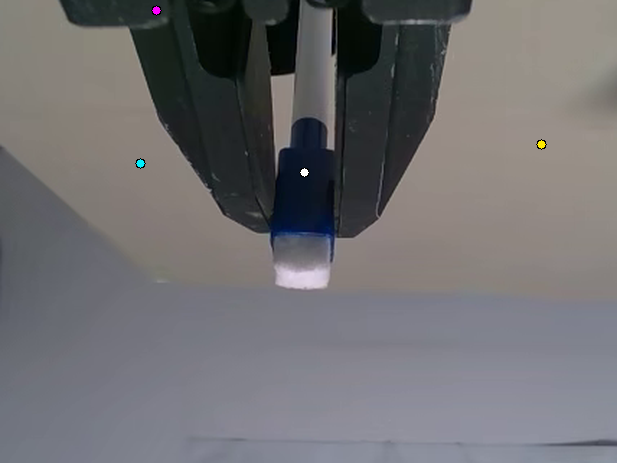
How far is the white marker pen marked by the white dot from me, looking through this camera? 127 mm
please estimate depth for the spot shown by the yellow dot 526 mm
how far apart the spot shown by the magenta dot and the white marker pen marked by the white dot 64 mm
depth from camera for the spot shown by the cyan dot 629 mm
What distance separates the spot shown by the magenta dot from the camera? 67 mm
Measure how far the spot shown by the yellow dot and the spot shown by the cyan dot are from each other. 411 mm
